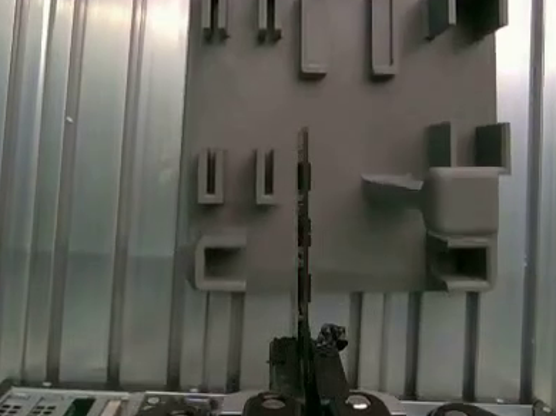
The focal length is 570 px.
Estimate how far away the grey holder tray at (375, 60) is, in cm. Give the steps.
True size ≈ 20.4 cm
Edge pixels: (185, 128), (508, 135)
Apparent size = √((508 − 185)² + (135 − 128)²) = 323 px
Distance from the camera = focal length × true size / apparent size = 570 × 20.4 / 323 = 36.0 cm
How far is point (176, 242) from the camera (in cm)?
37.5
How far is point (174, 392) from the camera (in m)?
0.358
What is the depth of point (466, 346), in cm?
38.0
